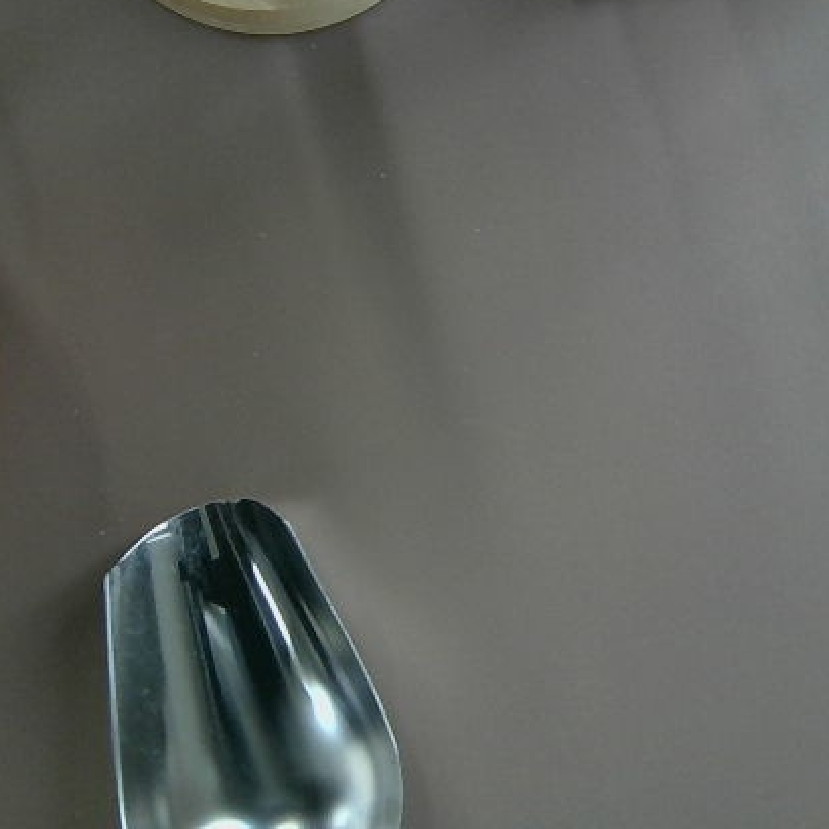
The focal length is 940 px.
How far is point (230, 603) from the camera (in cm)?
34.3
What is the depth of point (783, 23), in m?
0.363
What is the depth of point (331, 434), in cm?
36.0
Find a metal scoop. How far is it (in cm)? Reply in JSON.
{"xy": [248, 718], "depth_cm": 33.4}
